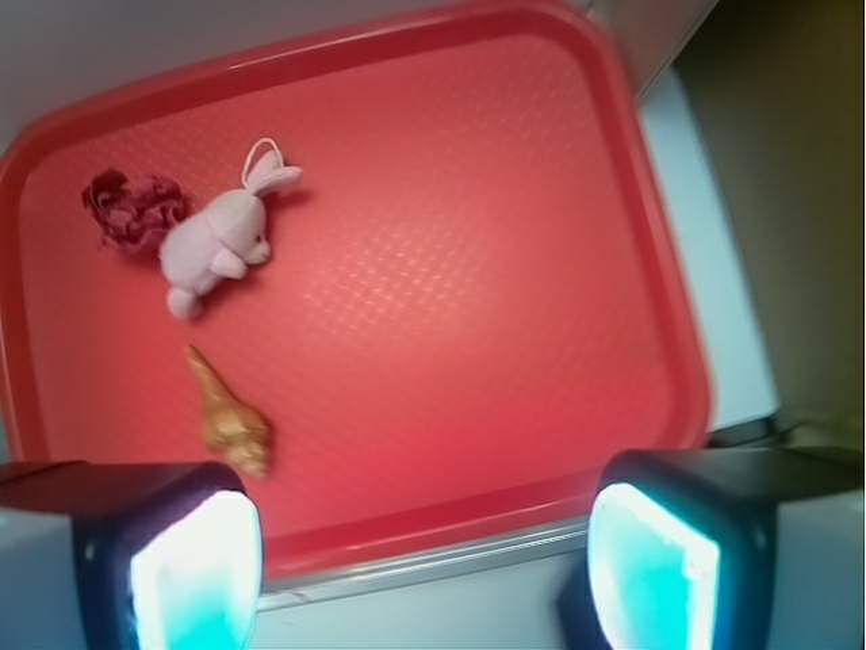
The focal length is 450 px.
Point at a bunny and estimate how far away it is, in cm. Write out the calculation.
Location: (218, 243)
Opposite edges: (166, 301), (294, 167)
Apparent size = √((294 − 166)² + (301 − 167)²) = 185 px
Real size ≈ 10.1 cm
Depth = focal length × real size ÷ apparent size = 450 × 10.1 ÷ 185 = 24.6 cm
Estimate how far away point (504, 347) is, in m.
0.261
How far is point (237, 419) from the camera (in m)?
0.238
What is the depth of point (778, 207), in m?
0.226
